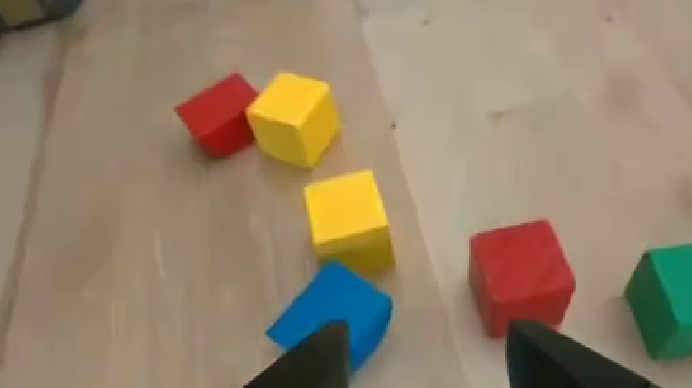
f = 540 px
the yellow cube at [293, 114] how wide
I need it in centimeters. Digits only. 3.8
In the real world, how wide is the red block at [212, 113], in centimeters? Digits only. 3.5
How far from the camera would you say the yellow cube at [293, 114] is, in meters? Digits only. 0.242
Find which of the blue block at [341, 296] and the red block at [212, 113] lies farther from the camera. red block
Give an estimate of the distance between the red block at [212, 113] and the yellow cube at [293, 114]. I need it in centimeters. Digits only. 4.8
